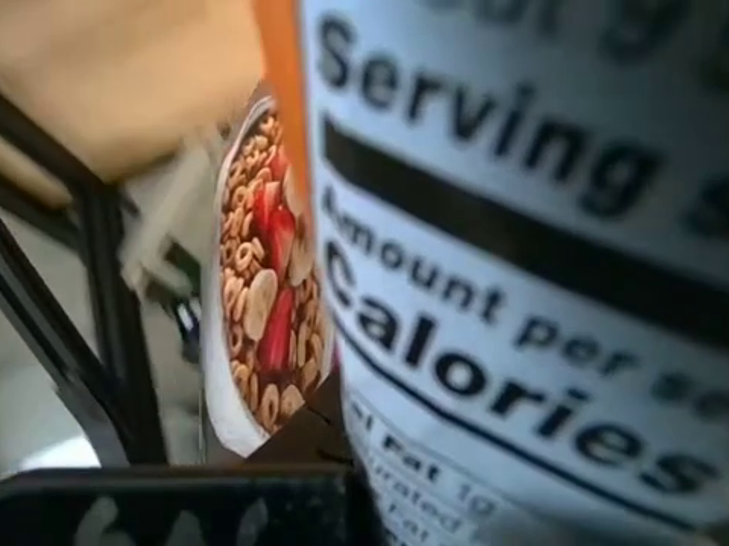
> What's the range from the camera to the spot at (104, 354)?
The depth is 318 mm.
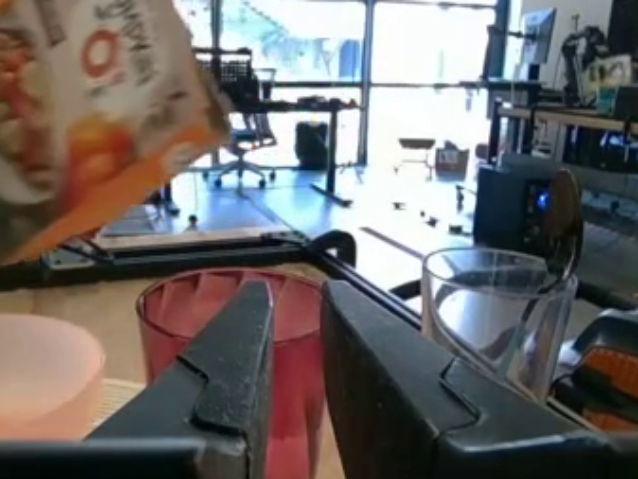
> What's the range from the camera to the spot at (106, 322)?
The depth is 577 mm.
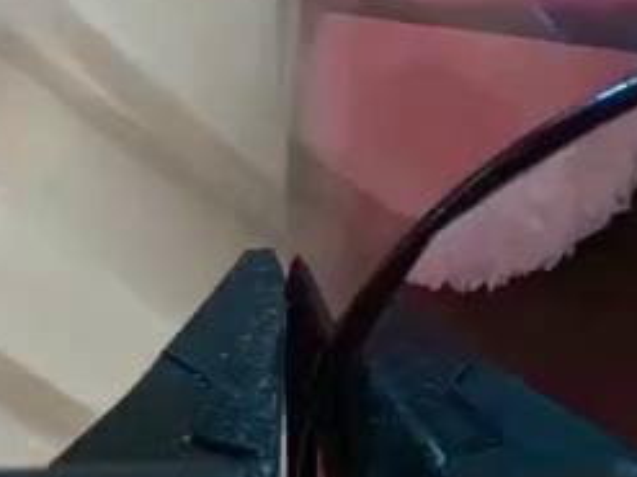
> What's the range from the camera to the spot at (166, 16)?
The depth is 215 mm.
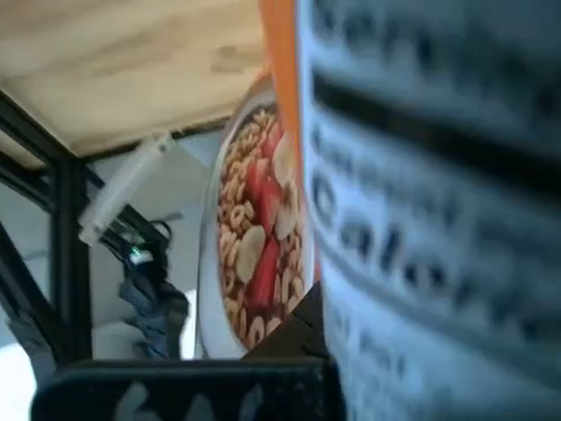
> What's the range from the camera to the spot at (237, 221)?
The depth is 157 mm.
